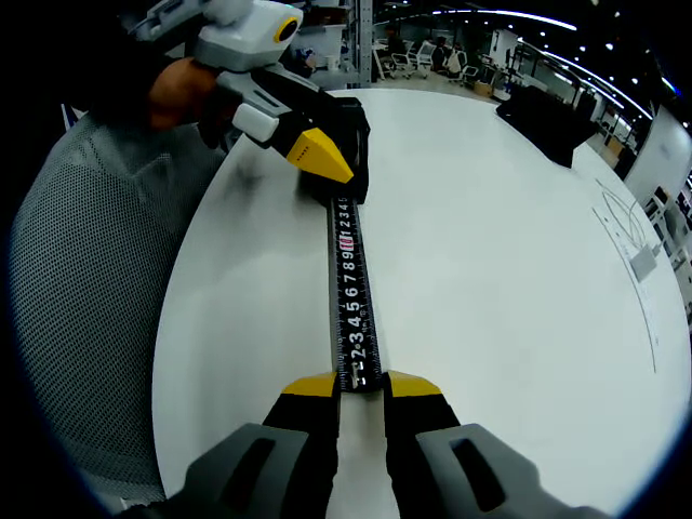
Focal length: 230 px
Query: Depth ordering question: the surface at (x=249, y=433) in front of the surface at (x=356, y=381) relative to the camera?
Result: yes
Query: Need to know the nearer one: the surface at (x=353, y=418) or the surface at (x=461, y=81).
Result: the surface at (x=353, y=418)
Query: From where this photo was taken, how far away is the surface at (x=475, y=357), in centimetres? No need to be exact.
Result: about 13 cm
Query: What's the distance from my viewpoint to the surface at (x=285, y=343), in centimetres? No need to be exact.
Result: about 14 cm
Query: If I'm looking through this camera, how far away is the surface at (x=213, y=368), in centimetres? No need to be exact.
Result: about 13 cm
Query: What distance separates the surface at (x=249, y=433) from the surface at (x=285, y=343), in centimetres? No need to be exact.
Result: about 9 cm
